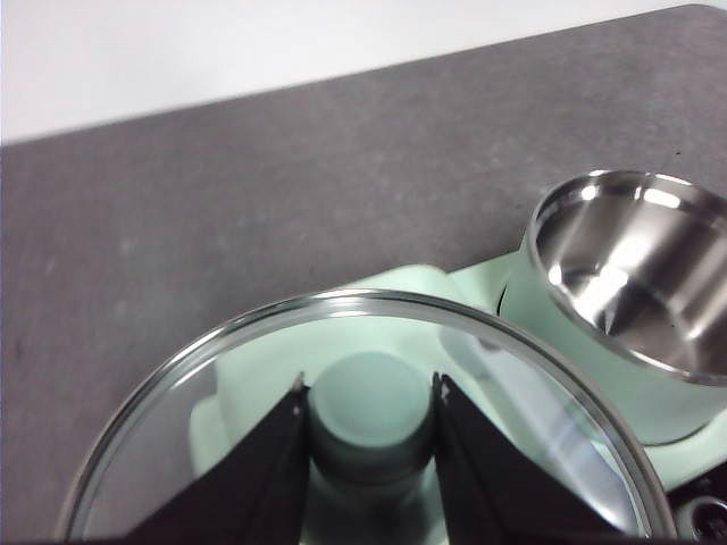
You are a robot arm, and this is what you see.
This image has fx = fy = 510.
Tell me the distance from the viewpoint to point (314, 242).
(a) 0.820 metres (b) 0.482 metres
b
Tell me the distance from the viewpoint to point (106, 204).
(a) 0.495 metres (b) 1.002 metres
a
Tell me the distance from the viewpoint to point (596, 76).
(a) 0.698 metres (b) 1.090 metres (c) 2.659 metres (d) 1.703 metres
a
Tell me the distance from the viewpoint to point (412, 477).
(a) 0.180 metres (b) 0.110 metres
b
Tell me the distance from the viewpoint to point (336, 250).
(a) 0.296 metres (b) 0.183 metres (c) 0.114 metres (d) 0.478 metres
d
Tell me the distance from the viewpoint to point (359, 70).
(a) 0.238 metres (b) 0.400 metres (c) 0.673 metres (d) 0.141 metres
c
